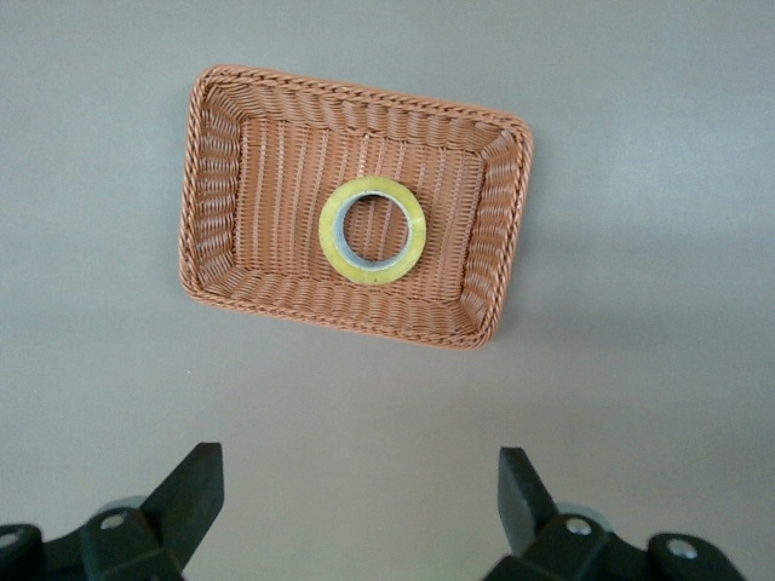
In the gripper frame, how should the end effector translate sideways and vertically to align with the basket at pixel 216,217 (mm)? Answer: left 185 mm, up 118 mm
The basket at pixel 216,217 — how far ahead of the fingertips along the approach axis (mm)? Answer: 368 mm
